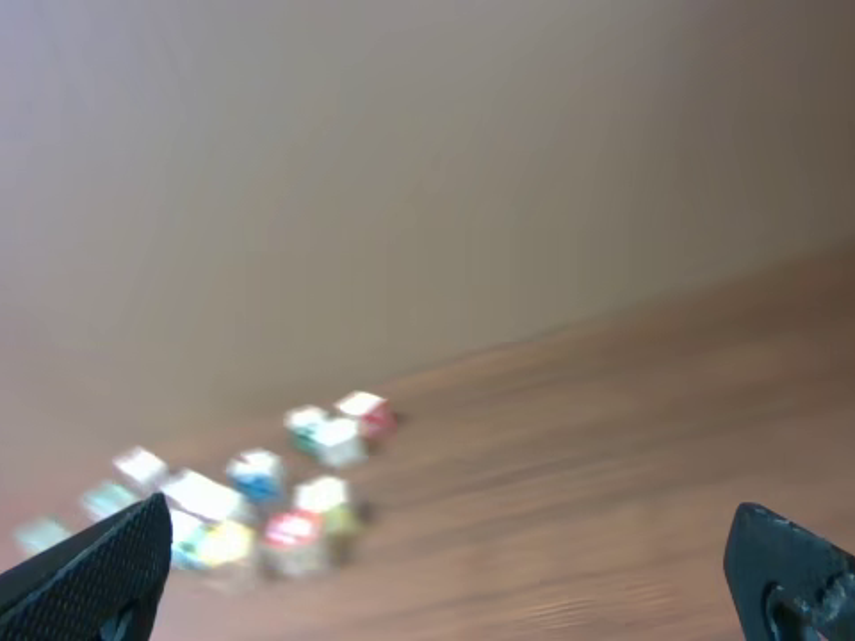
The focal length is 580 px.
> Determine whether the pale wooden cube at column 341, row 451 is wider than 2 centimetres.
Yes
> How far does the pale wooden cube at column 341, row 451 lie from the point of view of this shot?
52.2 centimetres
